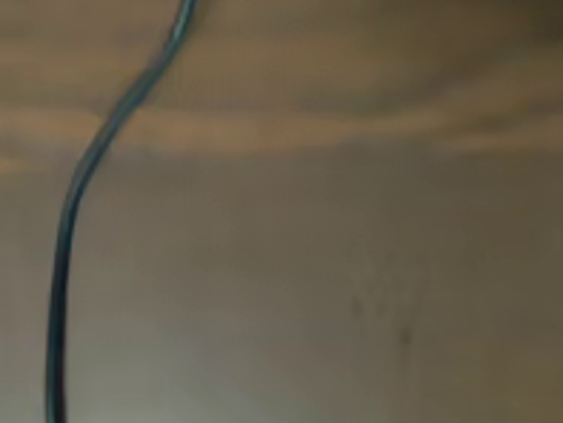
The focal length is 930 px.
(1) the camera and pixel (221, 255) less than 0.5 metres apart?
Solution: Yes
(2) What is the depth value of pixel (190, 272) (m)? Leave out the unit.
Solution: 0.34
(3) distance camera pixel (30, 410)
(in m) Leave out the unit.
Solution: 0.33
(4) Estimate, in the real 3D scene, the distance from pixel (441, 67) to pixel (350, 127). (in m) Leave out the unit.
Solution: 0.04
(5) Compute the norm of the vector from pixel (221, 255) to pixel (295, 232). (in m) Leave out the unit.
Solution: 0.03
(6) I need to know: is pixel (441, 67) over 0.4 metres from the camera?
Solution: No
(7) From this vantage point, how far off is pixel (350, 127) (m)? Leave out the unit.
Solution: 0.34
(8) What's the camera's distance to pixel (295, 232) (m)? Leave out the unit.
Solution: 0.34
